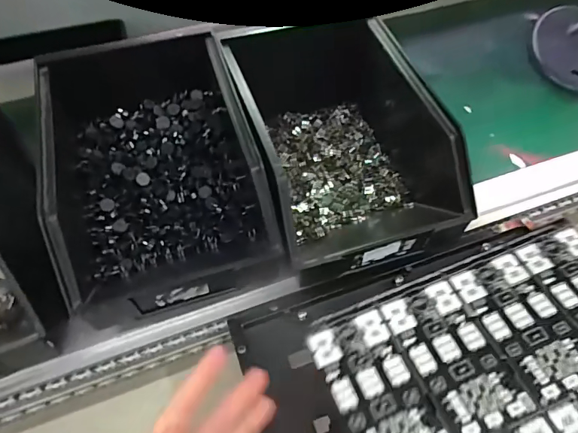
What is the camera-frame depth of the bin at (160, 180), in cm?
37.4
